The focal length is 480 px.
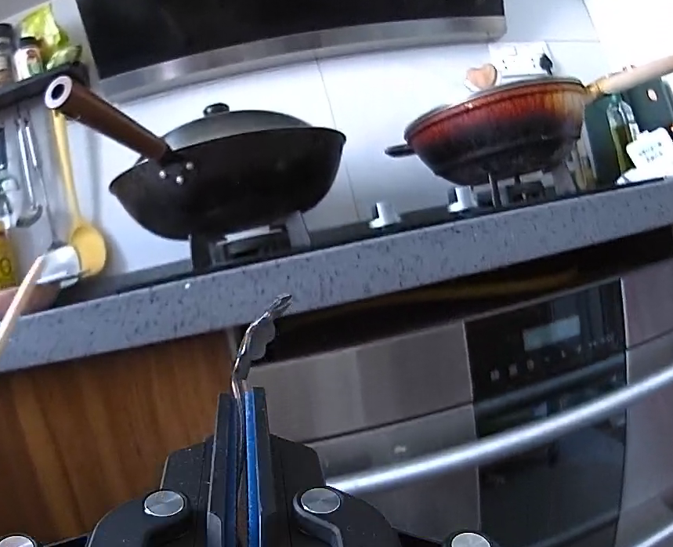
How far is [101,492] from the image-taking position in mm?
376

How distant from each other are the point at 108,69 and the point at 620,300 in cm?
93.8

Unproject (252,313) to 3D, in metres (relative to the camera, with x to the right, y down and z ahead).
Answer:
(-0.064, 0.030, 0.365)

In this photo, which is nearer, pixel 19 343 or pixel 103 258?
pixel 19 343

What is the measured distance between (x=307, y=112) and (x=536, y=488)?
80.6 cm

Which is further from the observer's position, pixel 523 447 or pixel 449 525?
pixel 449 525

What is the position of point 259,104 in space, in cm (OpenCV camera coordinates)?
(-14.9, -35.1, 95.0)

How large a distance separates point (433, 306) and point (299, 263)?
0.543ft

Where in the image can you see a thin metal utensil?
[256,336]

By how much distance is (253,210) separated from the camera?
0.63 metres

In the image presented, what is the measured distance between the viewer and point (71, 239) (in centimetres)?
87.4

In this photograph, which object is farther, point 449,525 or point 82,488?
point 449,525

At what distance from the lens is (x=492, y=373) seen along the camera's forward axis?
0.42 m

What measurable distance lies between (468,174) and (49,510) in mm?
707

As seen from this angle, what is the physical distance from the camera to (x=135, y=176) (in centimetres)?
57.0

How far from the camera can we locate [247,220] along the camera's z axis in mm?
636

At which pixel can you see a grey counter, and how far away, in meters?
[399,258], 0.379 meters

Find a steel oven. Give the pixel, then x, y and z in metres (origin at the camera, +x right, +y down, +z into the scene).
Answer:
[556, 422], at (0.202, 0.128, 0.387)

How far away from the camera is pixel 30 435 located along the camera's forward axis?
0.37 m

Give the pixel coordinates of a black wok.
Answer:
[235, 172]

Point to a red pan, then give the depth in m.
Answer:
(501,132), 0.635 m

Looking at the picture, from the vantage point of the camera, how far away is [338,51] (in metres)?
0.94
